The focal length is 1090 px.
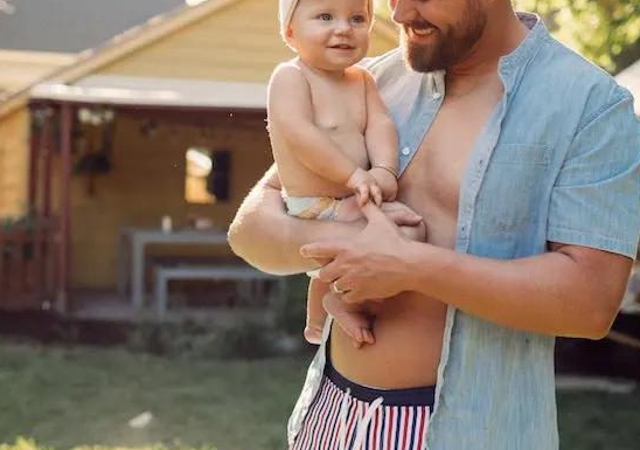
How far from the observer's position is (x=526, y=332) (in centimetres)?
230

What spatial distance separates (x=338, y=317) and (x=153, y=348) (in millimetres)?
9000

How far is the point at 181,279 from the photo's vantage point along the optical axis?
16.8 metres

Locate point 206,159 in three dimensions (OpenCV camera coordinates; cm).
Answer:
(-188, -108, 1807)

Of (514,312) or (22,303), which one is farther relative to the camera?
(22,303)

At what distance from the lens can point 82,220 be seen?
17188 mm

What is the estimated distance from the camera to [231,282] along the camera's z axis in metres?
16.6

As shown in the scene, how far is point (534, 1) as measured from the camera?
15.4m

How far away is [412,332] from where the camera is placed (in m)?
2.36

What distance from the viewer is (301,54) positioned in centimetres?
254

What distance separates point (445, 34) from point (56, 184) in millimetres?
15547

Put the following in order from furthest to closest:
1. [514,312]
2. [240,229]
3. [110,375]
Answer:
[110,375], [240,229], [514,312]

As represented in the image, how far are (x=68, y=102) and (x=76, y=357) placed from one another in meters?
4.31

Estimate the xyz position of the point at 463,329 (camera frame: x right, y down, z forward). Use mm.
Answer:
(294, 214, 2235)

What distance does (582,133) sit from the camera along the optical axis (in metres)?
2.19

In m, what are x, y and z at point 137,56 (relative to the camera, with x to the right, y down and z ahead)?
(-2.68, -2.45, 16.09)

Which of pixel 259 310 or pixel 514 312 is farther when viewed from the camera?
pixel 259 310

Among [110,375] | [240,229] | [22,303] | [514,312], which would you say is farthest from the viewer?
[22,303]

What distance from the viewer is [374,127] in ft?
8.10

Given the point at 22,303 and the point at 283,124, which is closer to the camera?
the point at 283,124

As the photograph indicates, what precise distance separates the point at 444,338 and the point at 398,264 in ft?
0.86

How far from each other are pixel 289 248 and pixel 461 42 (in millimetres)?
564

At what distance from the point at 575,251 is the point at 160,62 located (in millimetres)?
14604
